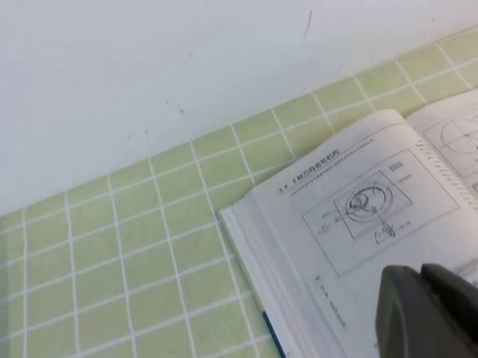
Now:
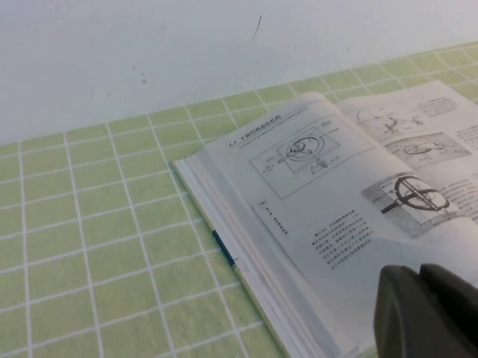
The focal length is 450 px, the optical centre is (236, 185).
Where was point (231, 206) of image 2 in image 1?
[282, 279]
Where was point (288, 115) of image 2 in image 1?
[349, 149]
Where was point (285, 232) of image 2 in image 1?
[343, 324]
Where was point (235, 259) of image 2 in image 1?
[286, 354]
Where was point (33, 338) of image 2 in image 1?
out of view
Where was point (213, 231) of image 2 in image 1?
[263, 312]
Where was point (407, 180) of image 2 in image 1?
out of view
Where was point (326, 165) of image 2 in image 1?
[394, 234]
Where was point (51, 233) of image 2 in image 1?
[101, 314]
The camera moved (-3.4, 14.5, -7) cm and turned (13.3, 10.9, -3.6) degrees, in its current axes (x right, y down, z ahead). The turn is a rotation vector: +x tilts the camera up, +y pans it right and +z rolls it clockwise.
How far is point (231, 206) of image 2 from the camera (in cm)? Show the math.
In image 1: (282, 279)
Lens distortion: small
Without the rotation = (282, 279) rotated by (-13.3, -10.9, 3.6) degrees = (186, 396)
Parallax in y = 396 - 206 = 190 px
Pixels from centre = 396 - 185 = 211 px
Depth = (focal length * move down - pixels from centre * move ahead) / parallax = (450 * 14.5 - 211 * (-7)) / 190 = (6525 - (-1477)) / 190 = 8002 / 190 = 42.1 cm
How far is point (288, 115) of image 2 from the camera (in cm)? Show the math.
In image 1: (349, 149)
Lens distortion: small
Without the rotation = (349, 149) rotated by (-13.3, -10.9, 3.6) degrees = (260, 258)
Parallax in y = 258 - 115 = 143 px
Pixels from centre = 258 - 185 = 73 px
Depth = (focal length * move down - pixels from centre * move ahead) / parallax = (450 * 14.5 - 73 * (-7)) / 143 = (6525 - (-511)) / 143 = 7036 / 143 = 49.2 cm
